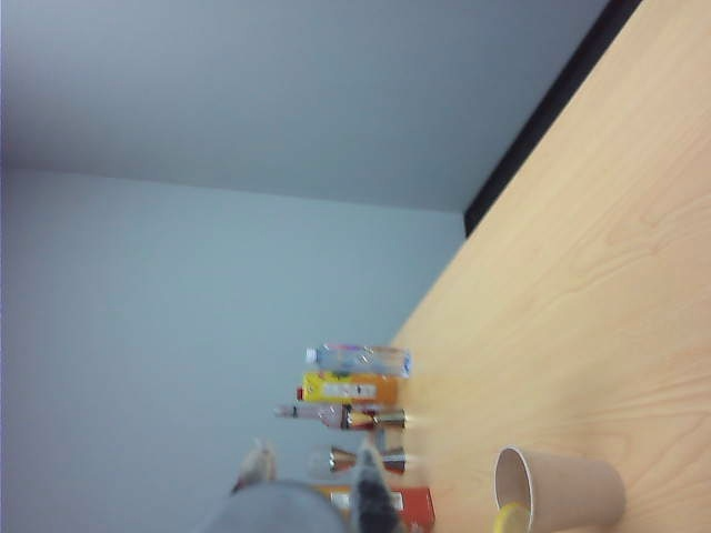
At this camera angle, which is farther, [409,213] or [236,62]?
[409,213]

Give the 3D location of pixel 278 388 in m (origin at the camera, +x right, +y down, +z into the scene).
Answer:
(-0.360, 0.531, 2.178)

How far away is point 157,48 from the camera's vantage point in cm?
177.3

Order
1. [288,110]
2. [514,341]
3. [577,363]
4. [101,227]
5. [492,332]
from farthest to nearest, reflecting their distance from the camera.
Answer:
1. [101,227]
2. [288,110]
3. [492,332]
4. [514,341]
5. [577,363]

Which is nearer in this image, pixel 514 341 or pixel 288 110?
pixel 514 341

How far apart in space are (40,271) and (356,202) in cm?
147.3

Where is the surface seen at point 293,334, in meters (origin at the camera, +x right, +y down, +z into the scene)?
(-0.310, 0.319, 2.299)

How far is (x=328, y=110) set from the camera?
2067 mm

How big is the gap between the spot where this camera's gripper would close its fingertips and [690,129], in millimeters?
439

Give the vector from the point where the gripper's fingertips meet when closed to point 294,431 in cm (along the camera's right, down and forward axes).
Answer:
(-27.1, 65.9, 201.9)

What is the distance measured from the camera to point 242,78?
6.247 feet

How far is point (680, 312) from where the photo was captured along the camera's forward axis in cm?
40.2

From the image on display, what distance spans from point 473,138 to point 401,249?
0.681 m

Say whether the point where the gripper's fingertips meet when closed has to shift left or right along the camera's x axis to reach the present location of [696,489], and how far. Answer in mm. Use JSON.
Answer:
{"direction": "right", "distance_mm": 255}

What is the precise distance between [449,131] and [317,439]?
4.716 ft

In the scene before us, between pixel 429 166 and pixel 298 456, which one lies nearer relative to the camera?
pixel 298 456

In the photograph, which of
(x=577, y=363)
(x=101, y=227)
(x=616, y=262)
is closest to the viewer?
(x=616, y=262)

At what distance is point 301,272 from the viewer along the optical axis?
244.8cm

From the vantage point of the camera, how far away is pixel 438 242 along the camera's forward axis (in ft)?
8.929

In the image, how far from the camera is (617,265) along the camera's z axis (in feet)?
1.581

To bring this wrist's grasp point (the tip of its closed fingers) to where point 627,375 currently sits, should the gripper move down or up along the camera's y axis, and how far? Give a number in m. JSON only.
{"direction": "down", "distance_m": 0.063}

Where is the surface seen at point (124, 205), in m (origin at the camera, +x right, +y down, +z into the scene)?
(-1.112, -0.277, 2.383)

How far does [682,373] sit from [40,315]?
7.575 feet

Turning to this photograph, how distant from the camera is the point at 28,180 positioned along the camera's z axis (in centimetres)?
232.3

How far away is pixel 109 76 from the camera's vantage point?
1.866 metres

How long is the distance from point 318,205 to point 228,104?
0.765 m

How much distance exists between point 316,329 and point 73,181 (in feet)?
4.354
